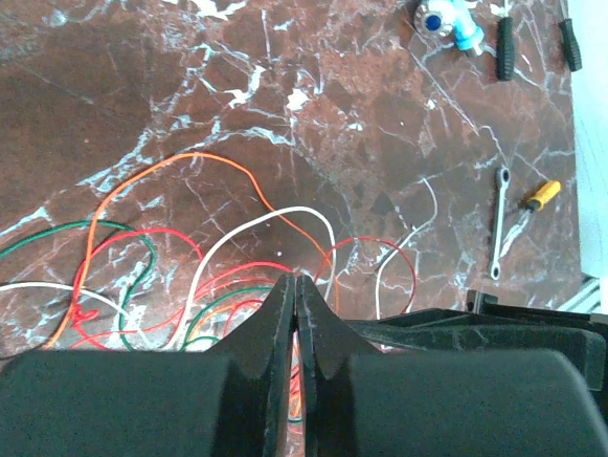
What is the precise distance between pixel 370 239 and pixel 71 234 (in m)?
0.244

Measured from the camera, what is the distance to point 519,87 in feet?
1.734

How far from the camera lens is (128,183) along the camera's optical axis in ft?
0.819

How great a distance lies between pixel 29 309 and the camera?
22.2 centimetres

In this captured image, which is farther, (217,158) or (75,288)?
(217,158)

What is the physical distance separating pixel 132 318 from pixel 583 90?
0.722m

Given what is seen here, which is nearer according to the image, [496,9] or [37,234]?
[37,234]

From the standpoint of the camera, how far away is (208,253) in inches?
11.20

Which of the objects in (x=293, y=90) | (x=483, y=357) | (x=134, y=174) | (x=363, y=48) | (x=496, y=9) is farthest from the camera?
(x=496, y=9)

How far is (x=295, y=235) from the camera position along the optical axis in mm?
328

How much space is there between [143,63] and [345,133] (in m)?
0.172

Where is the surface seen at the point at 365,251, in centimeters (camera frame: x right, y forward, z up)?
(5.6, 37.6, -2.1)

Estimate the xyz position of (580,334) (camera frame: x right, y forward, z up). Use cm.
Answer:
(11.1, 16.5, -4.3)

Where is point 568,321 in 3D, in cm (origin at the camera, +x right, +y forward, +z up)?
(12.1, 18.7, -4.2)

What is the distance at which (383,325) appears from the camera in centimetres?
22.3

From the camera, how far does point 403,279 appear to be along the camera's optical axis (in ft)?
1.338

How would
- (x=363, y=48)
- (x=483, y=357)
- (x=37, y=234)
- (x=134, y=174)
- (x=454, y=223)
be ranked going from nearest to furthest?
(x=483, y=357)
(x=37, y=234)
(x=134, y=174)
(x=363, y=48)
(x=454, y=223)

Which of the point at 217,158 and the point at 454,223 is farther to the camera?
the point at 454,223

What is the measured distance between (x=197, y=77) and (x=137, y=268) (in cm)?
13.3

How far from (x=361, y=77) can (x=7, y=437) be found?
1.225ft

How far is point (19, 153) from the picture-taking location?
21.7cm

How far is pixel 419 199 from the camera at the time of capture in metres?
0.417

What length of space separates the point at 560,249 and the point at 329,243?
0.452 metres
